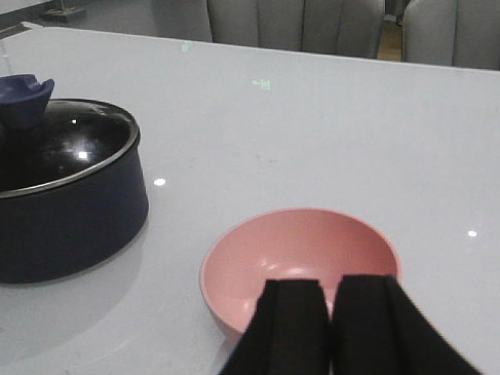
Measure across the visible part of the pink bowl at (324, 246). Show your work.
Physical span: about 14.1 cm
Edge pixels: (203, 291), (382, 235)
Span in pixels = sqrt((382 - 203)^2 + (291 - 235)^2) = 188 px
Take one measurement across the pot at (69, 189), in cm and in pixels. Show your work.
Physical span: about 16.0 cm
Edge pixels: (70, 100), (70, 273)
Span in pixels = 273 - 100 = 173 px
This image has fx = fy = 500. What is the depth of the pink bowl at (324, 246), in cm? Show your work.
Distance = focal length * physical span / span in pixels = 500 * 14.1 / 188 = 37.5 cm
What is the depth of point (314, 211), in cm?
40.8
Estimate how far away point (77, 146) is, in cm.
41.4
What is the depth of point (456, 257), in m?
0.439
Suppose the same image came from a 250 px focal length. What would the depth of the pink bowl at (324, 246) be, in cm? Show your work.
Distance = focal length * physical span / span in pixels = 250 * 14.1 / 188 = 18.8 cm
